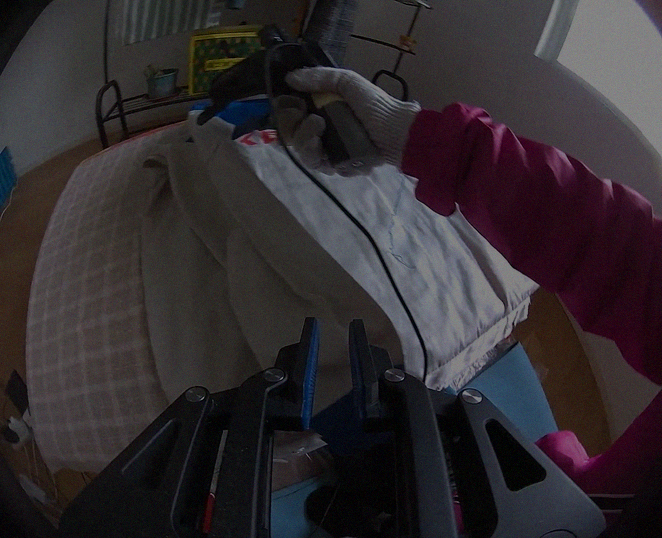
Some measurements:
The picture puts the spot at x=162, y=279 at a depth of 265mm.
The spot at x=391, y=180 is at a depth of 474mm.
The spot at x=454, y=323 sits 314mm from the camera.
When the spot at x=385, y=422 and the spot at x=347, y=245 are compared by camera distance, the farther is the spot at x=347, y=245.
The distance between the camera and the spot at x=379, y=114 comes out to 188mm.
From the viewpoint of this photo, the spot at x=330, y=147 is 207mm away.
